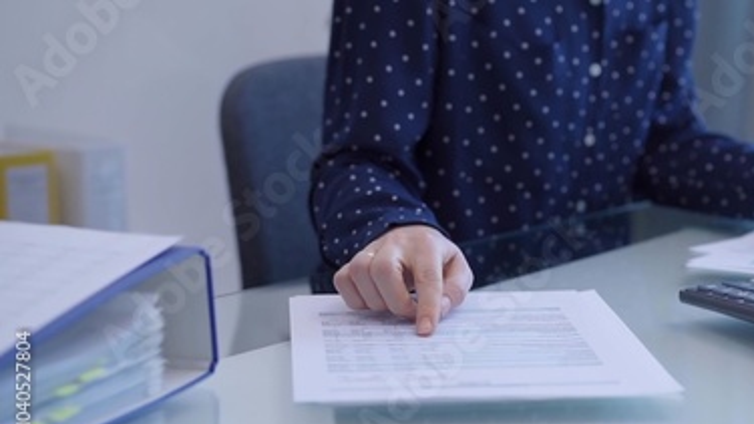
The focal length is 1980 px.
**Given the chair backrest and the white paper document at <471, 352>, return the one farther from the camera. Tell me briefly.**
The chair backrest is the farther one.

